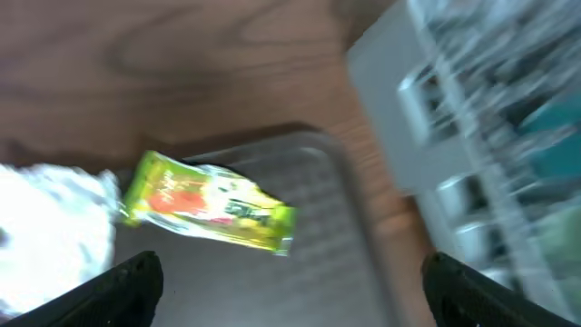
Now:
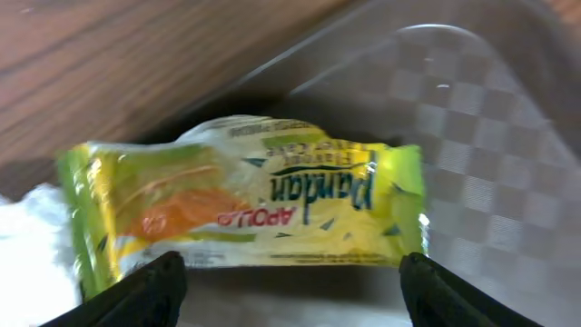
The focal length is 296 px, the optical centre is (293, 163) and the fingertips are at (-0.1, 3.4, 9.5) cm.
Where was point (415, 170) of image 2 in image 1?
[292, 218]
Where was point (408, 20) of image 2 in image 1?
[304, 145]
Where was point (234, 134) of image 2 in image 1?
[218, 175]
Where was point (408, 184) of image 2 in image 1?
[286, 223]
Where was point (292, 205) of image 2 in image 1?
[232, 216]
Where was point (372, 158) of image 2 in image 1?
[275, 207]
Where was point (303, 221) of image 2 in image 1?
[235, 224]
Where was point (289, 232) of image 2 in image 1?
[226, 227]
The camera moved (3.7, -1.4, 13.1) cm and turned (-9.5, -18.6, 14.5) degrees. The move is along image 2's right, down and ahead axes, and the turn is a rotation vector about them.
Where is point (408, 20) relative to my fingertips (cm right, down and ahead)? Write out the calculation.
Same point in image 1: (304, 145)
Lens distortion: small
With the camera's turn undone = (304, 145) rotated by (9.5, 18.6, -14.5) degrees = (394, 77)
Shift in y = 77 − 20 = 57 px
Pixels from centre = 77 − 163 = -86 px
Depth = (focal length × move down − pixels from centre × move ahead) ÷ shift = (296 × (-1.4) − (-86) × 13.1) ÷ 57 = (-414.4 − (-1126.6)) ÷ 57 = 712.2 ÷ 57 = 12.5 cm
Right of the camera ≈ 5.0 cm
Down from the camera ≈ -6.2 cm
From the fingertips = (right, down, depth) − fingertips = (5.0, -6.2, 12.5) − (-0.1, 3.4, 9.5) = (5.1, -9.6, 3.0) cm
Between the fingers? no
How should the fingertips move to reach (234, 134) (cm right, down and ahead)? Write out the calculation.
Same point in image 1: (218, 175)
Lens distortion: small
With the camera's turn undone = (218, 175) rotated by (9.5, 18.6, -14.5) degrees = (314, 132)
Shift in x = 314 − 234 = 80 px
Pixels from centre = 314 − 293 = 21 px
Depth = (focal length × move right − pixels from centre × move ahead) ÷ shift = (296 × 3.7 − 21 × 13.1) ÷ 80 = (1095.2 − 275.1) ÷ 80 = 820.1 ÷ 80 = 10.3 cm
Right of the camera = (x − centre x) × depth ÷ focal length = (234 − 293) × 10.3 ÷ 296 = -2.1 cm
Down from the camera = (y − centre y) × depth ÷ focal length = (134 − 163) × 10.3 ÷ 296 = -1.0 cm
From the fingertips = (right, down, depth) − fingertips = (-2.1, -1.0, 10.3) − (-0.1, 3.4, 9.5) = (-2.0, -4.4, 0.8) cm
Between the fingers? no
